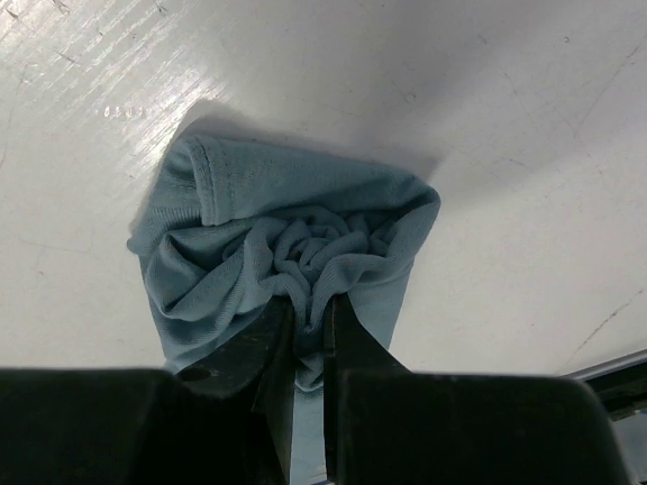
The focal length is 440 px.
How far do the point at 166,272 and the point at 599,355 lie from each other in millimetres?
276

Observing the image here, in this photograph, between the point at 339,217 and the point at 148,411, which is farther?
the point at 339,217

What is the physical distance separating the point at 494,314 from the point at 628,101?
127 millimetres

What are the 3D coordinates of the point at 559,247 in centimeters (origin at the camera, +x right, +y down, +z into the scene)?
(10.4, 0.2, 19.1)

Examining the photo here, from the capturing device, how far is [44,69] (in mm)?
112

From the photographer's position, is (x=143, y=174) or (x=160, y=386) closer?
(x=160, y=386)

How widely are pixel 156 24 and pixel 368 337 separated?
9.0 cm

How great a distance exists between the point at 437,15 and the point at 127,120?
0.089m

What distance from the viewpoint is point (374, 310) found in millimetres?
165

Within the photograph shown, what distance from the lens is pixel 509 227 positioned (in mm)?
177

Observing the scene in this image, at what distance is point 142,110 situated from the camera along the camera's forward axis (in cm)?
12.4

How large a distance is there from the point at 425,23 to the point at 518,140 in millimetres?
55

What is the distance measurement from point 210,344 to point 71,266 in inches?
2.48

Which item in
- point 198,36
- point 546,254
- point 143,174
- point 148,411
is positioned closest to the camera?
point 148,411

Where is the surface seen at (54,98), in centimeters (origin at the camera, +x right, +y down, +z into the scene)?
(-7.3, -3.9, 11.9)

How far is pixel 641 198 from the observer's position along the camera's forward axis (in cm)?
17.0

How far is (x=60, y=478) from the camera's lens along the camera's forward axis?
1.17 inches

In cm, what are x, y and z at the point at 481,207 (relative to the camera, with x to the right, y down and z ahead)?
(6.0, -1.3, 16.6)

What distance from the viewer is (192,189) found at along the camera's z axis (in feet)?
0.462

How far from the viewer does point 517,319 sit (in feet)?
0.777

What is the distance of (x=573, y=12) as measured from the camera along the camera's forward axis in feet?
0.369

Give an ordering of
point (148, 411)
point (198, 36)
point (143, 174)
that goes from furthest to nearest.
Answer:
point (143, 174) → point (198, 36) → point (148, 411)

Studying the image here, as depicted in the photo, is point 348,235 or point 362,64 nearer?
point 362,64
